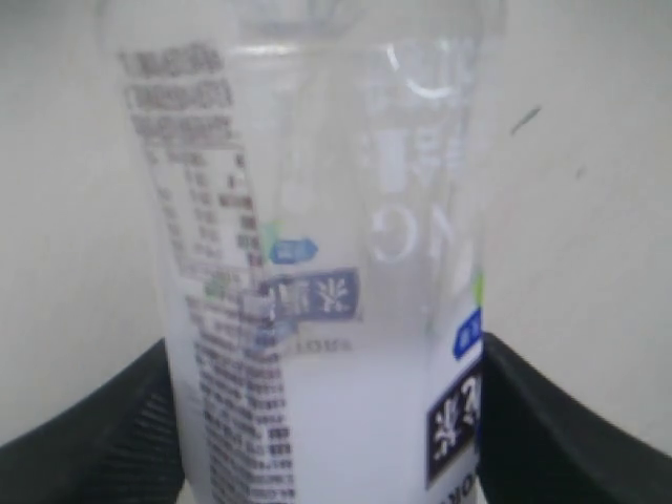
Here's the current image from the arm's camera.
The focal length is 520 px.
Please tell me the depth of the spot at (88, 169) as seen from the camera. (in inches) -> 8 in
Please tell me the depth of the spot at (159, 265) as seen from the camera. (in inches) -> 8 in
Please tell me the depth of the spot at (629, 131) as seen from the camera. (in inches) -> 8 in
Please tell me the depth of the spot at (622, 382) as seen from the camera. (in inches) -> 10 in
